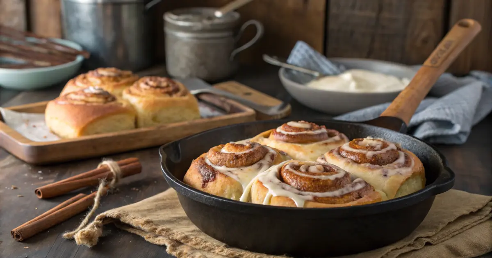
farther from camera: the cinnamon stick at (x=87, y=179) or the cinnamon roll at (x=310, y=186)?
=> cinnamon stick
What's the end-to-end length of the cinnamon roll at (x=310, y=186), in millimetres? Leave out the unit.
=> 89
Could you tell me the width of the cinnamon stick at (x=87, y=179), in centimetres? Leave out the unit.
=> 1
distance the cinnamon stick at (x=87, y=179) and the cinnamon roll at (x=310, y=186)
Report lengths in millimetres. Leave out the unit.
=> 217
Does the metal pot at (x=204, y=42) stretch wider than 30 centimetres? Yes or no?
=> no
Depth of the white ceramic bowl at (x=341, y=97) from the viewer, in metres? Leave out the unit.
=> 0.87
